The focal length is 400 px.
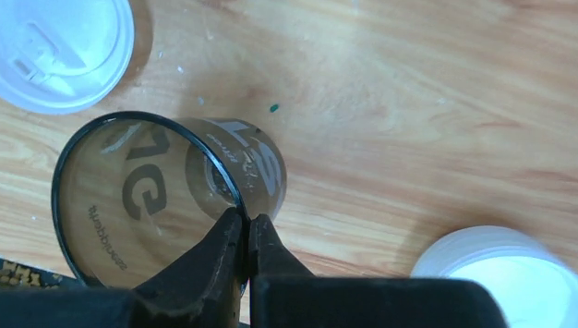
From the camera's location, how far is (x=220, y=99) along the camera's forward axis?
0.234 meters

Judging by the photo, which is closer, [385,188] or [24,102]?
[24,102]

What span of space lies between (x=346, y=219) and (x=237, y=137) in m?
0.113

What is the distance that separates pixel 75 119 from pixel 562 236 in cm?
32.1

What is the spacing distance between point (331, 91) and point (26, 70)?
0.576 ft

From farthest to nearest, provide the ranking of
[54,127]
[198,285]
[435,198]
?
[435,198]
[54,127]
[198,285]

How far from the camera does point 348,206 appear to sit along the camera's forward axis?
25.8cm

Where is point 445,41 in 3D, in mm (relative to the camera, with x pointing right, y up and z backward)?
(88, 69, -230)

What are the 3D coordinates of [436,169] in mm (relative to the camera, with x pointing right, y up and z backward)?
(91, -4, -252)

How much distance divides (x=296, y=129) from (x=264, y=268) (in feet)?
0.526

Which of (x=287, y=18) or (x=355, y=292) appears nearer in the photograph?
(x=355, y=292)

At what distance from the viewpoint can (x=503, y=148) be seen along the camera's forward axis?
0.820 feet

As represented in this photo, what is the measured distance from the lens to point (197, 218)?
0.628ft

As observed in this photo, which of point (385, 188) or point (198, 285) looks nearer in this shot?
point (198, 285)

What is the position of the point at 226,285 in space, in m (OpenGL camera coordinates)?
(-0.013, -0.026, -0.084)

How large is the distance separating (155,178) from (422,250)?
183 millimetres

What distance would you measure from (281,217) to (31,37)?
0.591ft

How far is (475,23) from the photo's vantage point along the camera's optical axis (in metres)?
0.227

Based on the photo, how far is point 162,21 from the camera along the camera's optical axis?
0.718 ft

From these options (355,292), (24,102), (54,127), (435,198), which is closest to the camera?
(355,292)

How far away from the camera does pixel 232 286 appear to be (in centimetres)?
9.0

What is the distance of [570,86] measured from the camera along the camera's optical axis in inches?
9.46

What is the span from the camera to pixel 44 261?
26.1 cm
